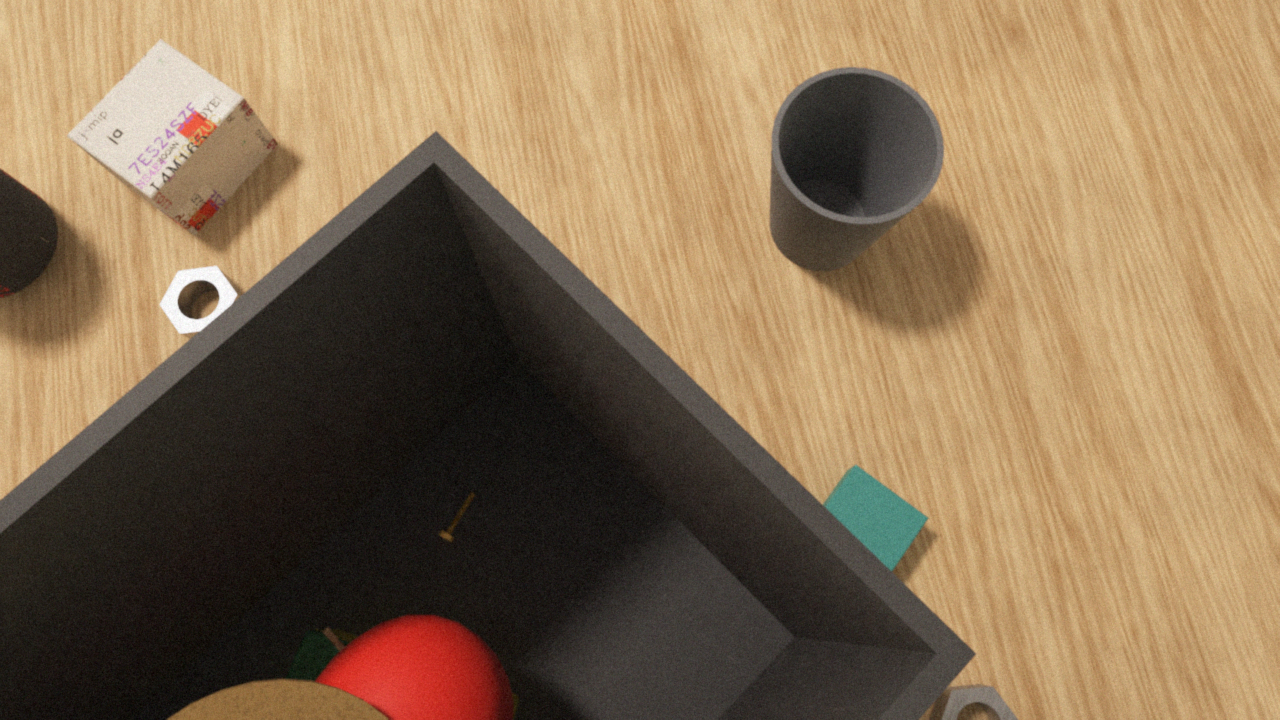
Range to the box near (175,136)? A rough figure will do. 18 in from the camera.
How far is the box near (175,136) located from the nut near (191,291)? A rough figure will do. They're about 3 in apart.
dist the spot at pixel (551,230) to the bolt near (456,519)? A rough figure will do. Just about 6 in.
